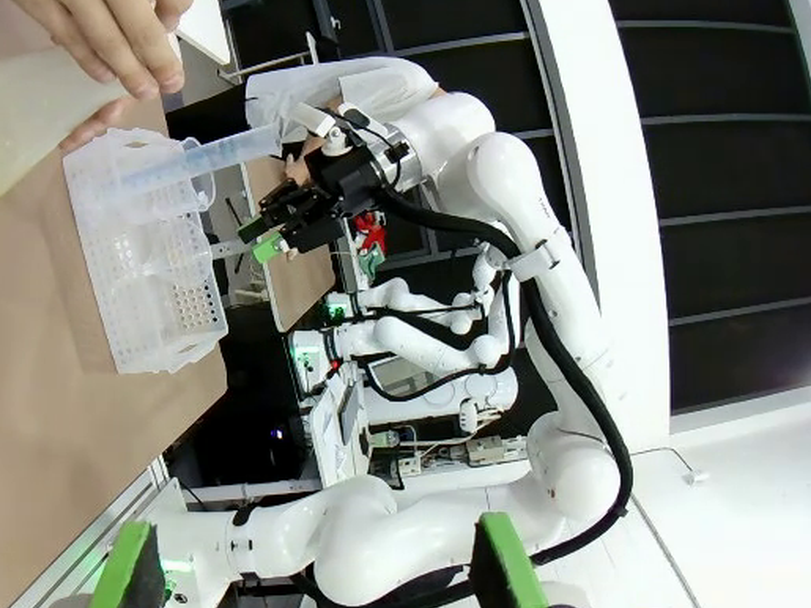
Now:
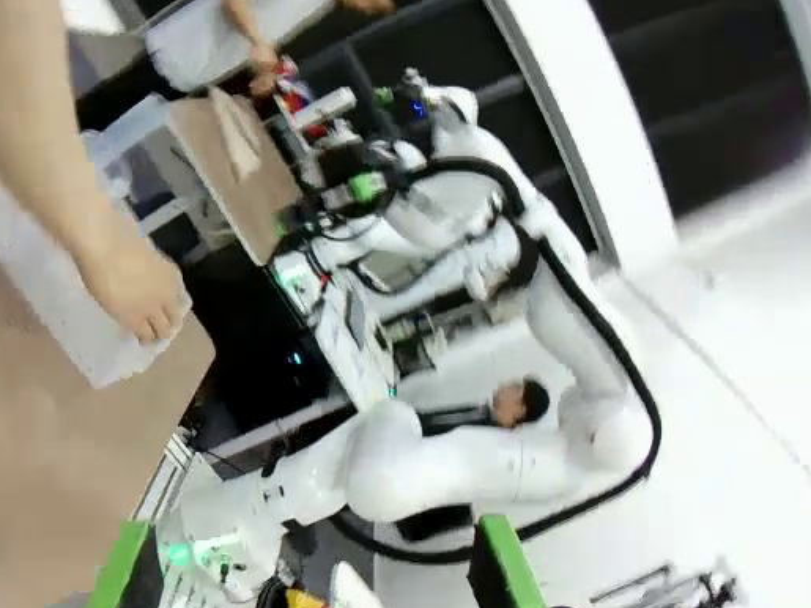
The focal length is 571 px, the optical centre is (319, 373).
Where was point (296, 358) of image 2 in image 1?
[279, 434]
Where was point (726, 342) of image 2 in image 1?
[691, 538]
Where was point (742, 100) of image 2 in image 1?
[771, 312]
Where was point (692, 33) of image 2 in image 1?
[742, 237]
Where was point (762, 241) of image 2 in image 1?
[752, 451]
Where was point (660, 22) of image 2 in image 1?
[715, 219]
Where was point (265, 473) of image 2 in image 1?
[237, 519]
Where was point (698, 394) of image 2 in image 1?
[650, 580]
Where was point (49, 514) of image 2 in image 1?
[41, 466]
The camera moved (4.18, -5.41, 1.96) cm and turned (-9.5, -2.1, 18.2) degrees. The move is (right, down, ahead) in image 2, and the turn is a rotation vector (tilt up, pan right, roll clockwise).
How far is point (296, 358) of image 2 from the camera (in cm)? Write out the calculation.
Same point in image 1: (279, 434)
Lens distortion: small
Without the rotation = (279, 434) rotated by (9.5, 2.1, -18.2) degrees = (306, 347)
Parallax in y = 347 − 358 = -11 px
Pixels from centre = 347 − 373 = -26 px
Depth = (focal length × move down − pixels from centre × move ahead) ÷ parallax = (571 × (-5.41) − (-26) × 1.96) ÷ (-11) = (-3089.11 − (-50.96)) ÷ (-11) = -3038.15 ÷ (-11) = 276.2 cm
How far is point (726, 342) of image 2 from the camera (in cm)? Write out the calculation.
Same point in image 1: (691, 538)
Lens distortion: too large to triangulate
Depth by eye ≈ 299.9 cm
